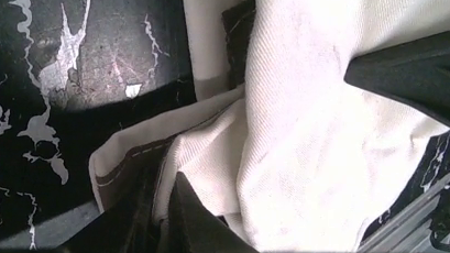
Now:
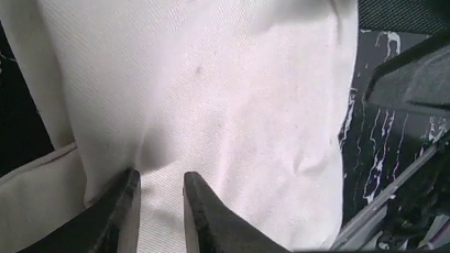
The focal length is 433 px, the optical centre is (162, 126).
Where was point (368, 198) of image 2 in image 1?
[424, 187]
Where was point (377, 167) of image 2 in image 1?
[438, 158]
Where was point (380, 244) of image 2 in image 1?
[427, 231]
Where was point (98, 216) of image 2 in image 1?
on the gripper
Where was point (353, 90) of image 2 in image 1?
hidden
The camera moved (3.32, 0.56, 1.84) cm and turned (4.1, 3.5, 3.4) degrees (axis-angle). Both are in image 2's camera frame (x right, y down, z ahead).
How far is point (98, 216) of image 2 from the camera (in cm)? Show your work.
In image 1: it moves with the camera, so can't triangulate
Depth ≈ 10.0 cm
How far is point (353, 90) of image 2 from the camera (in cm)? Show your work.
In image 1: hidden, so can't triangulate
Depth ≈ 25.2 cm
